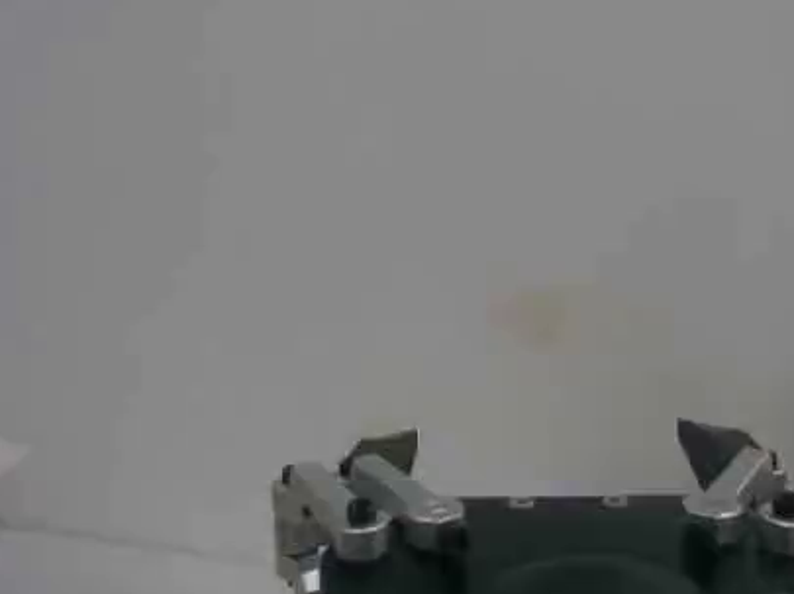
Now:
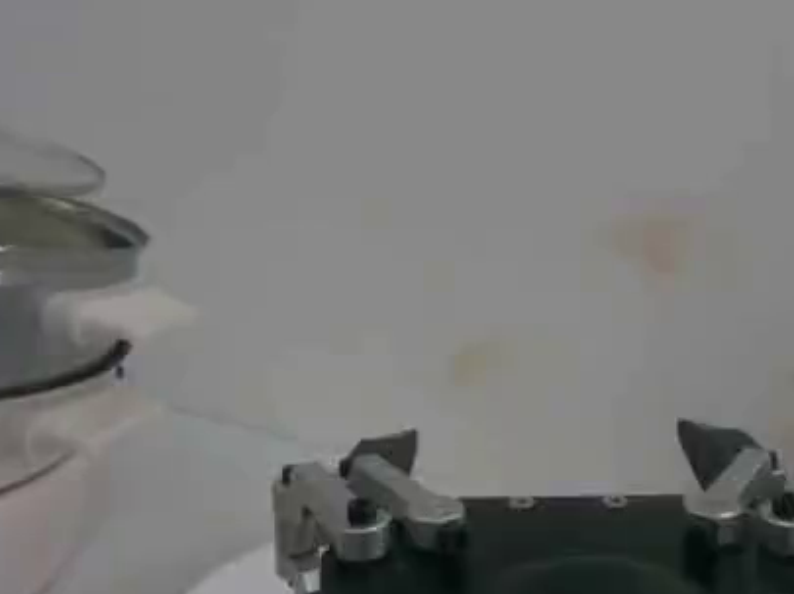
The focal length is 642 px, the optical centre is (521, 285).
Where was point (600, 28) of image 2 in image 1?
[468, 116]
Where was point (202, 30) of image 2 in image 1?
[65, 137]
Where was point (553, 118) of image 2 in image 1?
[429, 204]
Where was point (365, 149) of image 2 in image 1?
[241, 246]
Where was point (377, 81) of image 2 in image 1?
[249, 178]
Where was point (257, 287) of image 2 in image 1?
[135, 392]
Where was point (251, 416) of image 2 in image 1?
[134, 527]
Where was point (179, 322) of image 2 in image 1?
[6, 467]
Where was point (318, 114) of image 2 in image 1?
[191, 214]
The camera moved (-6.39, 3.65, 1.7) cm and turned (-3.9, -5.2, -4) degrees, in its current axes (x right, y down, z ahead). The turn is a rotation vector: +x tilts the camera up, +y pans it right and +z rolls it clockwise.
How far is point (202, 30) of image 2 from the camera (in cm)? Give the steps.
Match in image 1: (65, 137)
Lens distortion: too large to triangulate
Depth by eye ≈ 64.8 cm
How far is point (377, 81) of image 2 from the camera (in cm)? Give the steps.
Match in image 1: (249, 178)
Lens distortion: small
With the camera's turn undone = (249, 178) rotated by (3.9, 5.2, 4) degrees = (321, 120)
Parallax in x = 321 - 377 = -56 px
Pixels from centre = 321 - 521 = -200 px
Depth = (focal length × move right - pixels from centre × move ahead) / parallax = (642 × (-6.39) - (-200) × 1.7) / (-56) = (-4102.38 - (-340)) / (-56) = -3762.38 / (-56) = 67.2 cm
